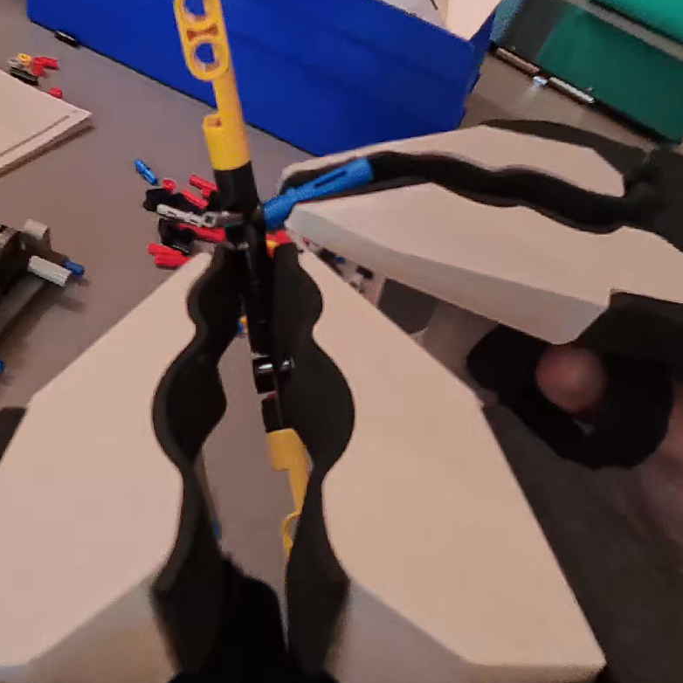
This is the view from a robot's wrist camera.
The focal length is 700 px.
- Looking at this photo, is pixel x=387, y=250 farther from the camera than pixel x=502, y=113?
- no
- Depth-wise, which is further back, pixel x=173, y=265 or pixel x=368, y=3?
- pixel x=368, y=3
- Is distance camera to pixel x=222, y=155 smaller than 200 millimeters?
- yes
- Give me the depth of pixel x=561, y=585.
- 75 millimeters
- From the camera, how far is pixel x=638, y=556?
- 79 millimeters
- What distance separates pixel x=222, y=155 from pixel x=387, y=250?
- 36 millimeters
